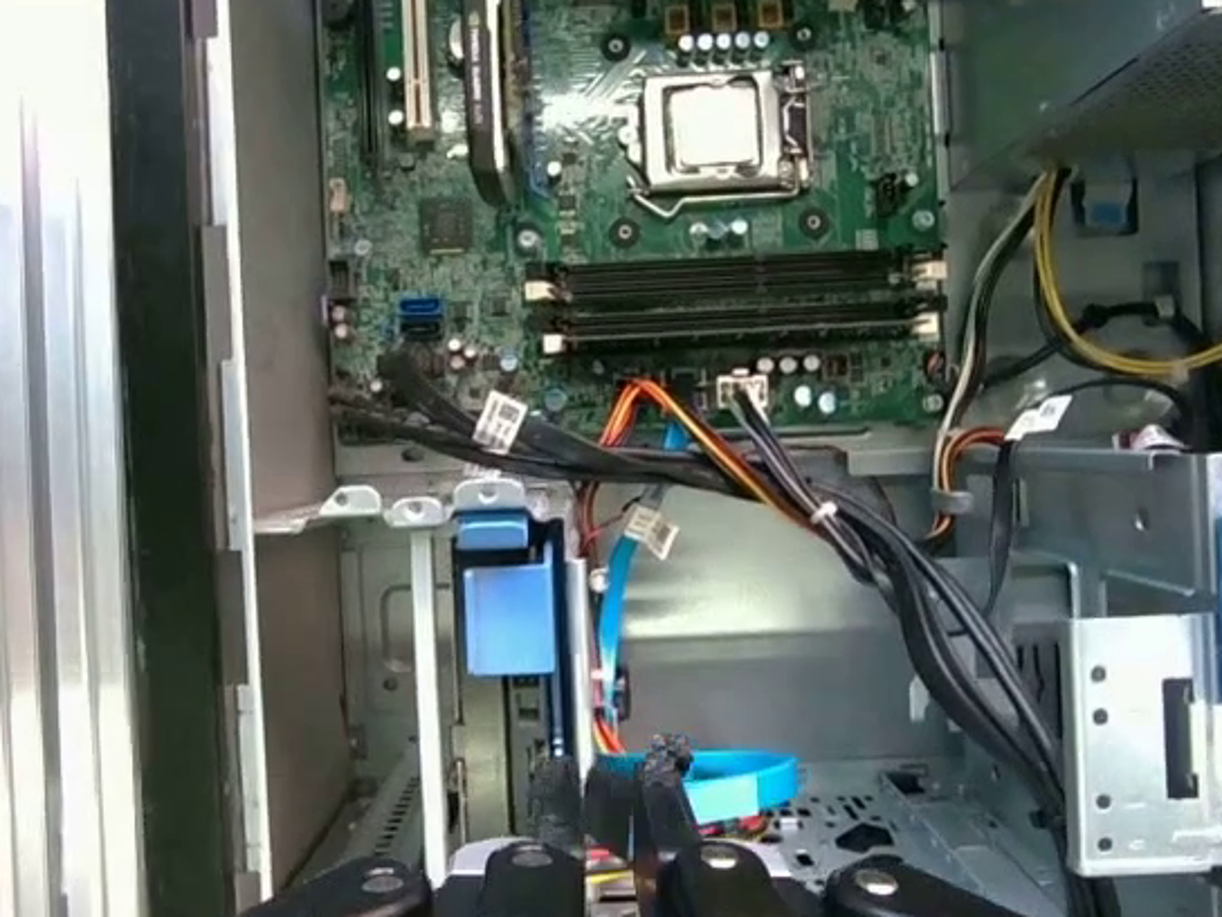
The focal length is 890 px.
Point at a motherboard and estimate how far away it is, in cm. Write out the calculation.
Location: (627, 129)
Endpoints: (324, 166), (935, 166)
Apparent size = 935 - 324 = 611 px
Real size ≈ 24.4 cm
Depth = focal length · real size / apparent size = 890 · 24.4 / 611 = 35.5 cm
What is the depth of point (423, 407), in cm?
30.2
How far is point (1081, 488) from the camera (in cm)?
25.9
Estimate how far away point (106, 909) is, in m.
0.39
